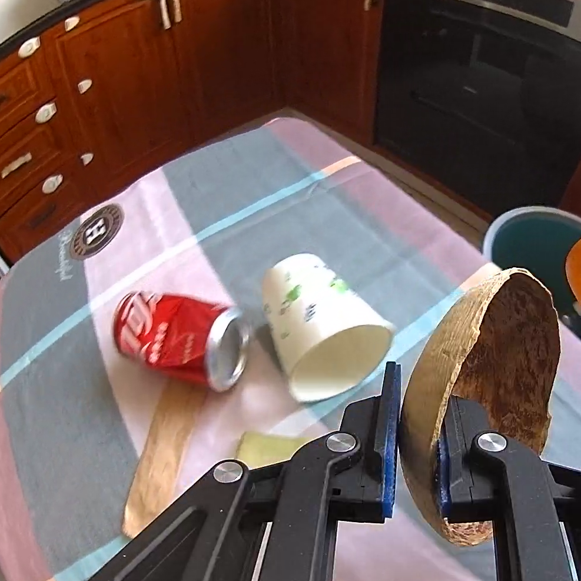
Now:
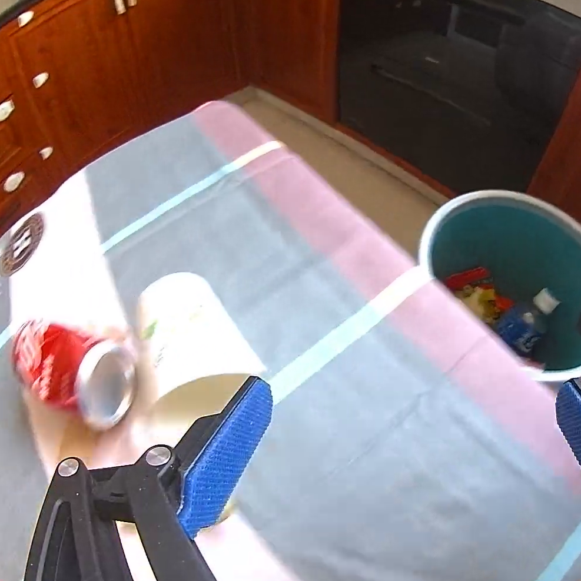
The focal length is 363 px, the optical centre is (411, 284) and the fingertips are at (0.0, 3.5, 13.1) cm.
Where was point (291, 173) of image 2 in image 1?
[376, 183]
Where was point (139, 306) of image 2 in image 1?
[270, 278]
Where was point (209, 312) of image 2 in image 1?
[341, 284]
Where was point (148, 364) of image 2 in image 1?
[295, 322]
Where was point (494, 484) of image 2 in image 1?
[564, 427]
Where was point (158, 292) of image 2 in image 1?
[291, 265]
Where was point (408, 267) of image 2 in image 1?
[485, 262]
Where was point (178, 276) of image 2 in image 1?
[308, 256]
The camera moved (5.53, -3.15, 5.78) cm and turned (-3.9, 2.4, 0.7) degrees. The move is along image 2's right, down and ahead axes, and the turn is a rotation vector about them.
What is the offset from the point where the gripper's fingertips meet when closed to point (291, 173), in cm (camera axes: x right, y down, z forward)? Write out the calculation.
Same point in image 1: (376, 183)
Lens distortion: too large to triangulate
Depth by eye ≈ 30.9 cm
Right of the camera ≈ -11.1 cm
Down from the camera ≈ -10.1 cm
From the fingertips = (right, down, depth) − fingertips = (-11.1, -10.1, 30.9) − (0.0, 3.5, 13.1) = (-11.1, -13.6, 17.8) cm
Would the fingertips close on that exact spot? no
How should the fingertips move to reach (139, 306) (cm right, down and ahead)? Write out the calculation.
Same point in image 1: (270, 278)
Lens distortion: too large to triangulate
Depth by eye ≈ 16.9 cm
Right of the camera ≈ -16.0 cm
Down from the camera ≈ 1.3 cm
From the fingertips = (right, down, depth) − fingertips = (-16.0, 1.3, 16.9) − (0.0, 3.5, 13.1) = (-16.0, -2.2, 3.8) cm
Would the fingertips close on that exact spot? no
